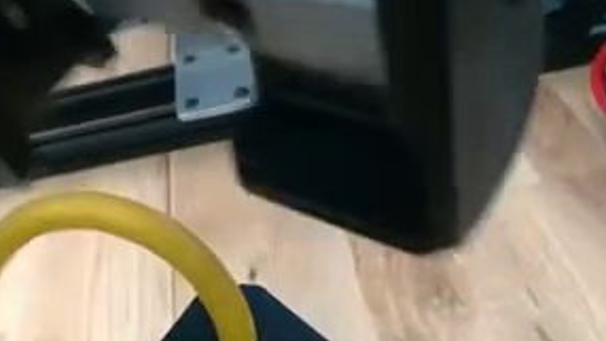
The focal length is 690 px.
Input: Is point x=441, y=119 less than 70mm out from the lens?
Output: Yes.
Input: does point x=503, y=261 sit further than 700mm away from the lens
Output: No.
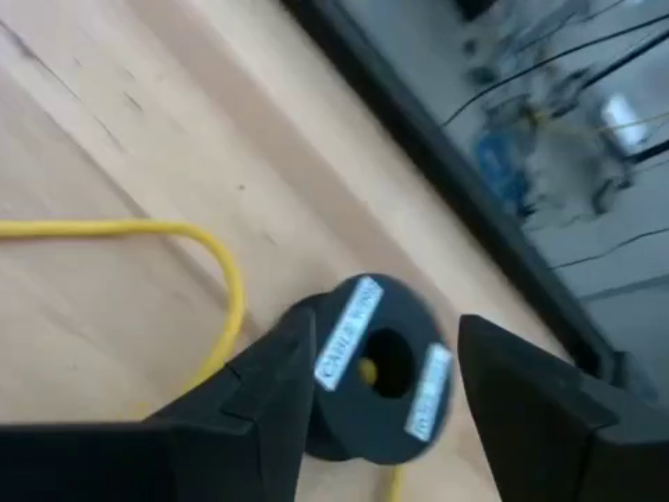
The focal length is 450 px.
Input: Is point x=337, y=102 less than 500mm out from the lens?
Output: Yes.
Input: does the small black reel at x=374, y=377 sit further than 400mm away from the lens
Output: No.
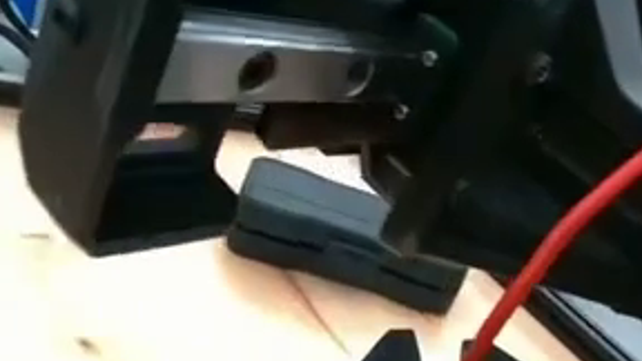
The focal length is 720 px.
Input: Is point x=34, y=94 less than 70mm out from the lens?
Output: No.
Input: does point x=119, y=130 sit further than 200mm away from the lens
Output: No.
